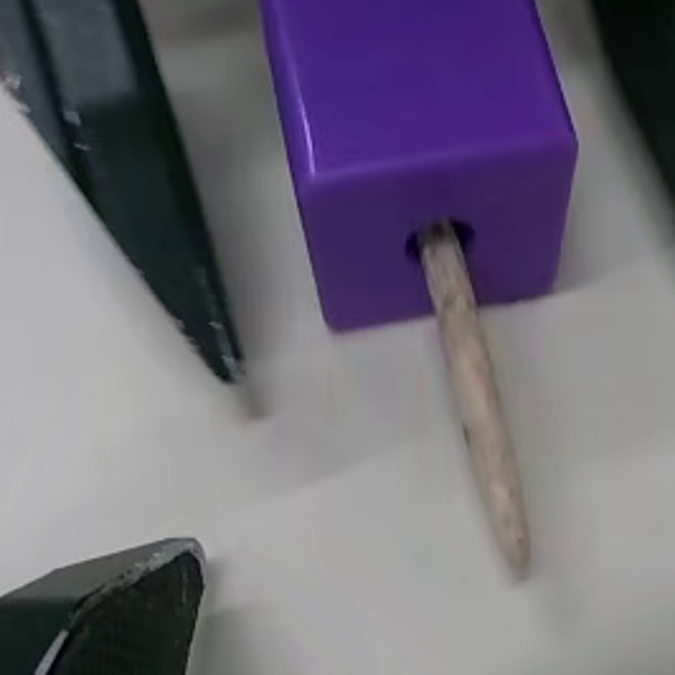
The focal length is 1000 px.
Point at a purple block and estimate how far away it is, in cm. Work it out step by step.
Position in the image: (425, 110)
Edge pixels: (290, 155), (564, 103)
Span in the image = √((564 − 290)² + (155 − 103)²) = 279 px
Physical span ≈ 2.8 cm
Distance from the camera = focal length × physical span / span in the image = 1000 × 2.8 / 279 = 10.0 cm
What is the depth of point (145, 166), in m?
0.097
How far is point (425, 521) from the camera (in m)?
0.110
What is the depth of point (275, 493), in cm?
11.1
